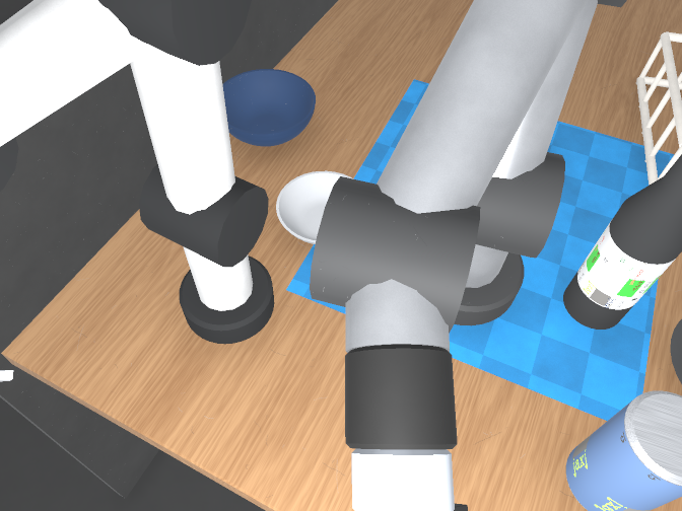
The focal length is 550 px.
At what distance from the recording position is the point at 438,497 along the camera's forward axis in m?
0.33

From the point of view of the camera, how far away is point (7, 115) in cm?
32.5

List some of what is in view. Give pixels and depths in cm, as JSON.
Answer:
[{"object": "can", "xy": [646, 455], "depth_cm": 37.2}, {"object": "bottle", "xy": [650, 231], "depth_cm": 45.3}, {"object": "bowl", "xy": [268, 106], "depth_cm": 74.6}]

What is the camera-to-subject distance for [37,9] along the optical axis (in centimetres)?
29.7

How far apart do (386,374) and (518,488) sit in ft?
0.72

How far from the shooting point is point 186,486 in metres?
1.31

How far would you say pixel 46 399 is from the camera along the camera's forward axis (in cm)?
87.9

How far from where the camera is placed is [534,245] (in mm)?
460

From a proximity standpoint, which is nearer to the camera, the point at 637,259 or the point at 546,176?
the point at 546,176

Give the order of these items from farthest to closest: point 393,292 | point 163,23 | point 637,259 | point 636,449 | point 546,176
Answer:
point 637,259 > point 546,176 > point 636,449 > point 393,292 > point 163,23

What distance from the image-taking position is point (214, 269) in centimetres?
47.0

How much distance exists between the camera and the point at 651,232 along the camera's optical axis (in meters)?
0.45

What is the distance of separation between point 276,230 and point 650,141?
1.616 feet

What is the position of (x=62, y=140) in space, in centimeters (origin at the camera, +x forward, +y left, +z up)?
(70.6, 35.9, 14.8)

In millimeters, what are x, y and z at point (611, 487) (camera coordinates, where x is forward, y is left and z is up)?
(416, -201, -172)

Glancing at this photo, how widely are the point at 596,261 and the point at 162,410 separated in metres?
0.42

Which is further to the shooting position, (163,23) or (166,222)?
(166,222)

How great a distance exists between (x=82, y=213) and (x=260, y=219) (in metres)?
0.45
